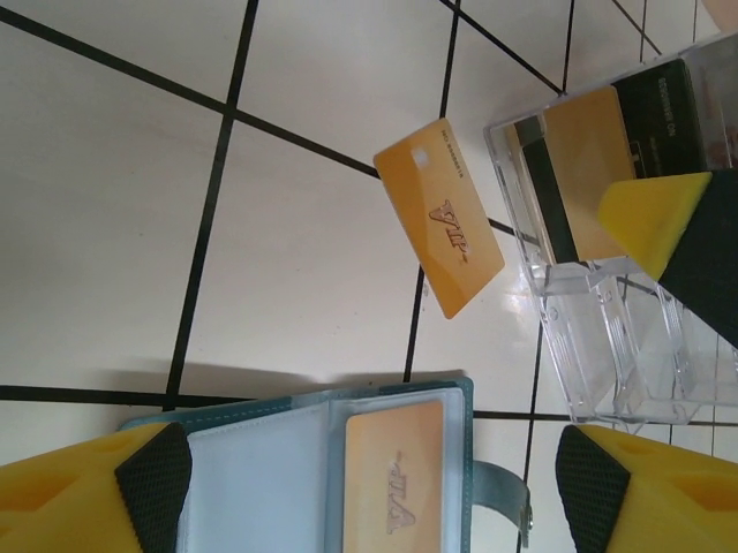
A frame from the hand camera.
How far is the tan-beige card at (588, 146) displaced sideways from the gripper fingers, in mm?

109 mm right

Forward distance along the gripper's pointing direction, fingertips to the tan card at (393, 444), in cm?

6.7 cm

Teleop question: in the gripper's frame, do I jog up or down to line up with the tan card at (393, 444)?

down

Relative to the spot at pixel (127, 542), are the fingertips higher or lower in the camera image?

higher

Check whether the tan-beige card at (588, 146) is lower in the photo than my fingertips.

no

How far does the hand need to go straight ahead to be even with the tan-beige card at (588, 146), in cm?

16.4 cm

